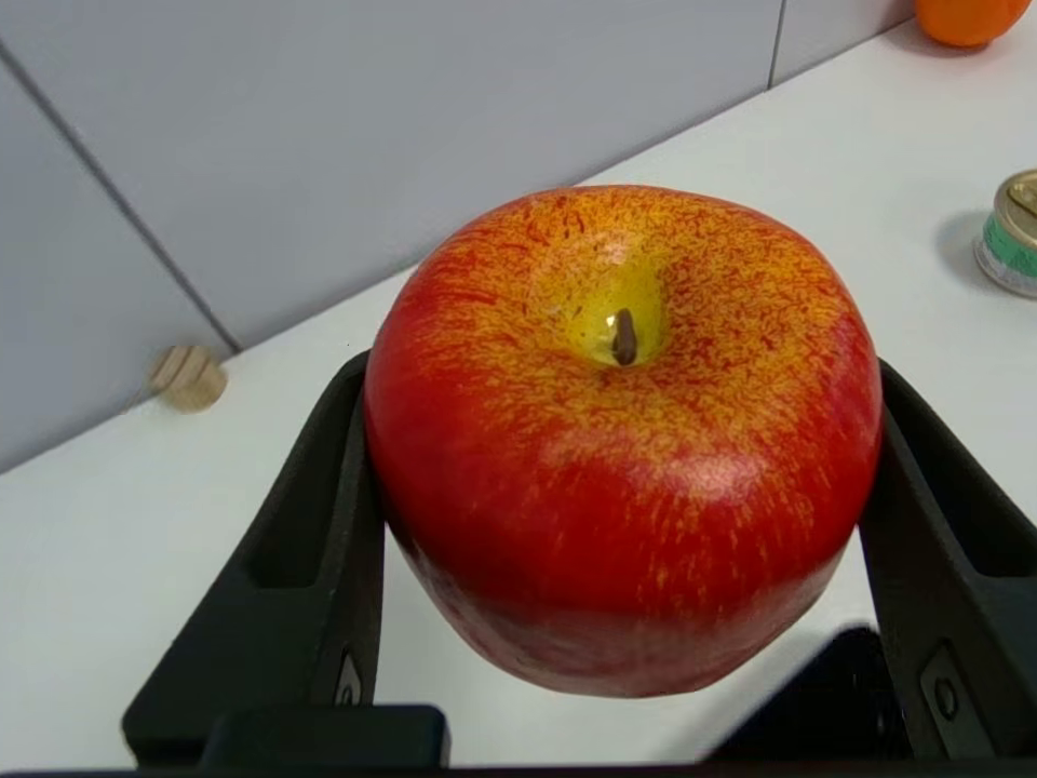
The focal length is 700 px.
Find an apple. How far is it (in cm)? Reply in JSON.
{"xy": [621, 432], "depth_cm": 7.7}
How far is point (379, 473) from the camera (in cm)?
9.2
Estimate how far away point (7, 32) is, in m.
0.255
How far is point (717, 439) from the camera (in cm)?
7.7
